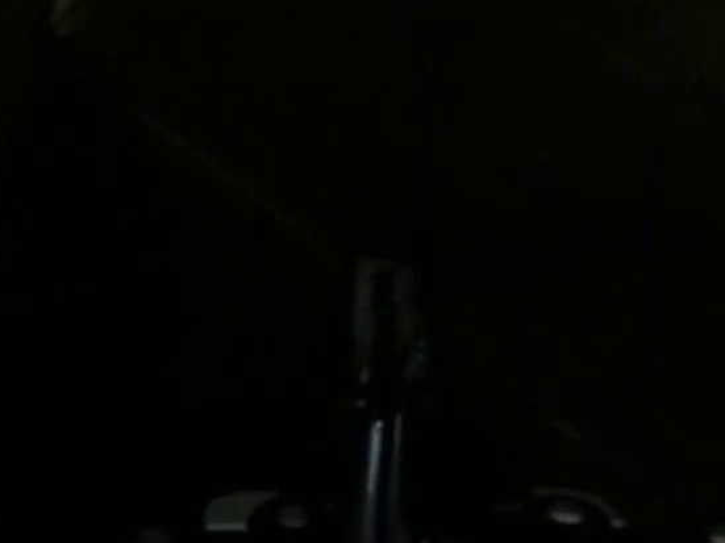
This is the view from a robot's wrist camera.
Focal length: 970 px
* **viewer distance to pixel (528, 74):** 19cm.
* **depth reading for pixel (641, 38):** 19cm.
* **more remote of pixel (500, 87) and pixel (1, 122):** Pixel (500, 87).
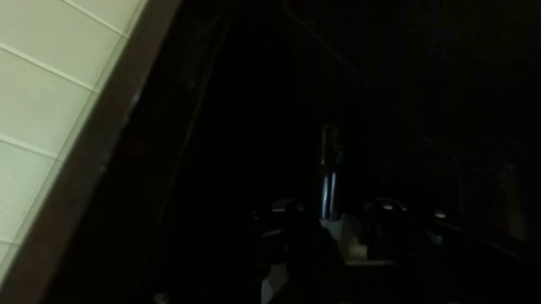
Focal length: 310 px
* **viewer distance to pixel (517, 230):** 21cm.
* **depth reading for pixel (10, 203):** 29cm.
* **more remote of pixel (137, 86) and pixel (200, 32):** Pixel (200, 32).
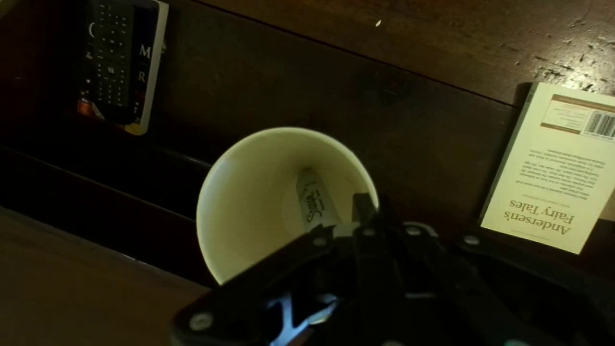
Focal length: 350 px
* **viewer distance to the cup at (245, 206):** 20cm.
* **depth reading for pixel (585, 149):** 44cm.
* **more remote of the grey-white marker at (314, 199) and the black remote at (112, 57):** The black remote.
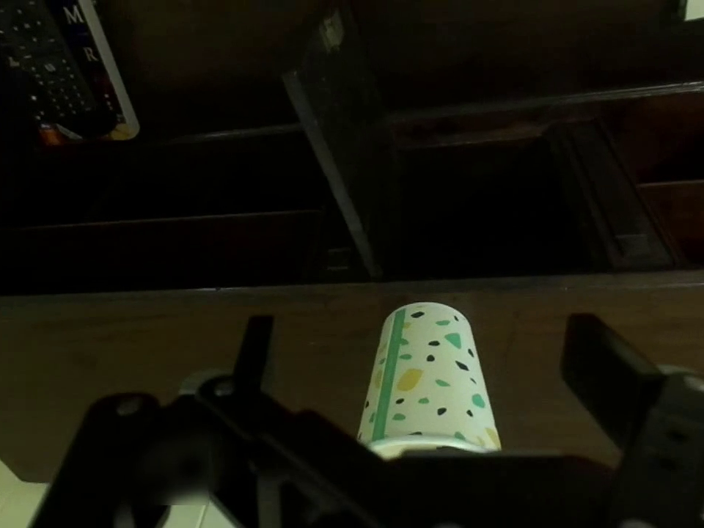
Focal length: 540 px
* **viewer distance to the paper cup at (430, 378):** 30cm.
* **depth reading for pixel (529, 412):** 42cm.
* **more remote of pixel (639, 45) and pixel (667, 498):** Pixel (639, 45).
